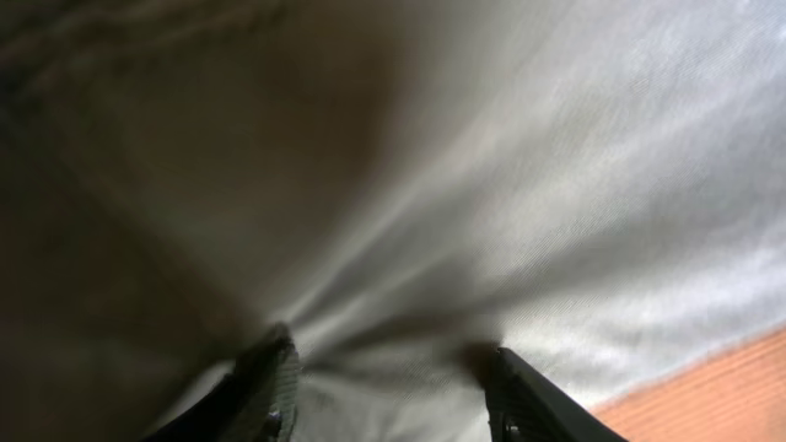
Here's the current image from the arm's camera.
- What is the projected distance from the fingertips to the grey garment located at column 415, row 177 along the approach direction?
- around 2.1 cm
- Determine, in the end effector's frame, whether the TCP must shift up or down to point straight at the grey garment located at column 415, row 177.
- up
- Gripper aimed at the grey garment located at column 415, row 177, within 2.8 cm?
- no
